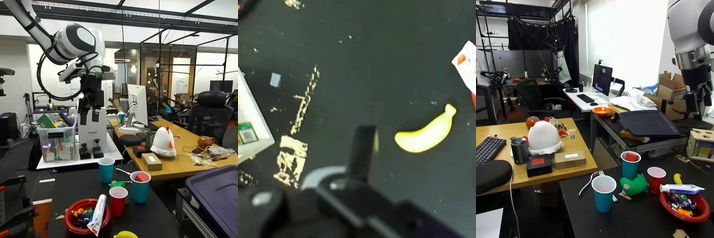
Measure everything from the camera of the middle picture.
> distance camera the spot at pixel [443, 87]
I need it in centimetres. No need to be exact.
That's 58 cm.
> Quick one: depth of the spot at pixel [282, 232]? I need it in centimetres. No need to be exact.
About 11 cm from the camera.
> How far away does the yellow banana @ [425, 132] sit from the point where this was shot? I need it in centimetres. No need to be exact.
The depth is 57 cm.
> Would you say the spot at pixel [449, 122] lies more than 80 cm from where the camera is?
No.
